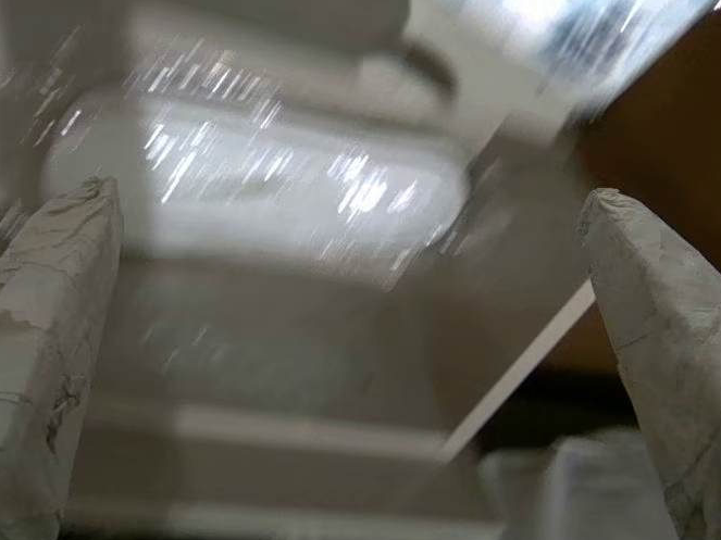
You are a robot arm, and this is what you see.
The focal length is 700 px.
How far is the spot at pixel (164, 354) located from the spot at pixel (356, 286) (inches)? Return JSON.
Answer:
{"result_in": 6.8}
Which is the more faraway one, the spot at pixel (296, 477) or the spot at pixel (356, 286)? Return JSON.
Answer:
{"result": "spot at pixel (356, 286)"}
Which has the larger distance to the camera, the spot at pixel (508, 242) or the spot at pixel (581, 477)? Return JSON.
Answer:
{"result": "spot at pixel (581, 477)"}
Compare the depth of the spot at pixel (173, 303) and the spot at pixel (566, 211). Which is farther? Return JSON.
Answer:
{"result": "spot at pixel (173, 303)"}
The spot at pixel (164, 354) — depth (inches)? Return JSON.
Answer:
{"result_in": 17.7}
